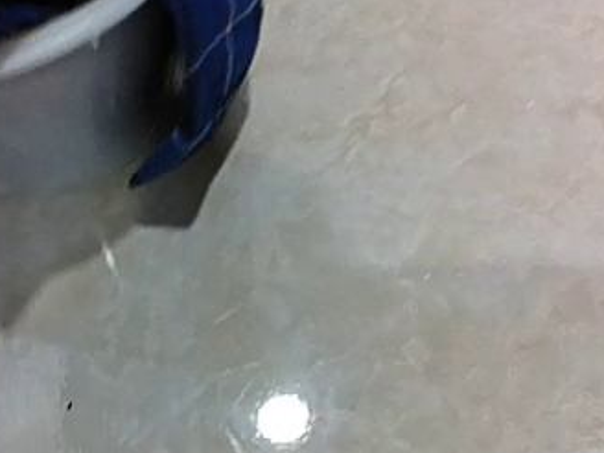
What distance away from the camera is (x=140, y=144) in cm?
31.9

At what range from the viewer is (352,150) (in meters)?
0.365

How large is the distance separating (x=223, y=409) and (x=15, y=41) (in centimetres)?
19.2

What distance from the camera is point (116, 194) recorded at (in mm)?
338

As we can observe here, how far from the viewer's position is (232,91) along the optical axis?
30.4 centimetres

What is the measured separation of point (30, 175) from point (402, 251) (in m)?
0.200

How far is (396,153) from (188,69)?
0.160m

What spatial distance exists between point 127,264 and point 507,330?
0.677ft

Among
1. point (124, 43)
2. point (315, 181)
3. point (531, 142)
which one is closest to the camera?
point (124, 43)

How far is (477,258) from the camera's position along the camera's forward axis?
0.342 m

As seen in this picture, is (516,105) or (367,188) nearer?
(367,188)

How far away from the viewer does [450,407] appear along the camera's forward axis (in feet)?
0.993

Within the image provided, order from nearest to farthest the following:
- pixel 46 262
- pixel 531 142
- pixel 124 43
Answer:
pixel 124 43, pixel 46 262, pixel 531 142

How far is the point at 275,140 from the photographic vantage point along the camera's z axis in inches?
14.27

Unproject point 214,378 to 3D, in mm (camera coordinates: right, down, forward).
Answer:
(-42, 74, 298)

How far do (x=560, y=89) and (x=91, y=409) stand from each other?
36.0 cm

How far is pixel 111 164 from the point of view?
1.022ft

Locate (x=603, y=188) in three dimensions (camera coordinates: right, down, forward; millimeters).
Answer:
(194, -26, 373)

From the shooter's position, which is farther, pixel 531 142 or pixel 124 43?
pixel 531 142

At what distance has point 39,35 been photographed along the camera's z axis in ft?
0.642

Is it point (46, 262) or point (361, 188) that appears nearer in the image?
point (46, 262)

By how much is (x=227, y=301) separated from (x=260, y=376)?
1.69 inches

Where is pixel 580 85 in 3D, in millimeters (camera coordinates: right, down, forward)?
(199, -101, 411)
